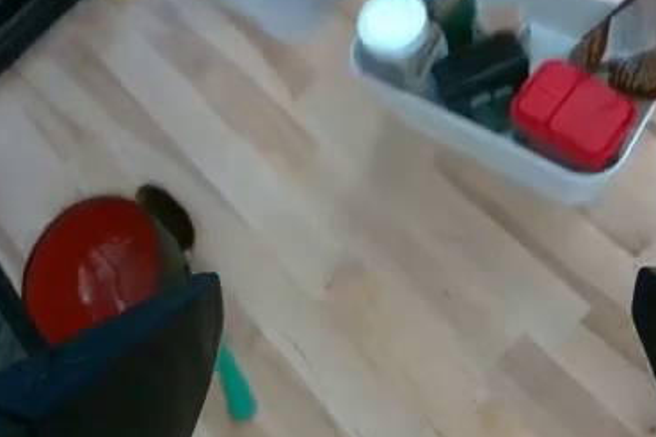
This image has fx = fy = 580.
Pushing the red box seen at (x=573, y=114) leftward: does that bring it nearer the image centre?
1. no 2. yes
2
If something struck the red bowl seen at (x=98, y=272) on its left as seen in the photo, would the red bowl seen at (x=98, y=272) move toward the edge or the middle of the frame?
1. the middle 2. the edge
1
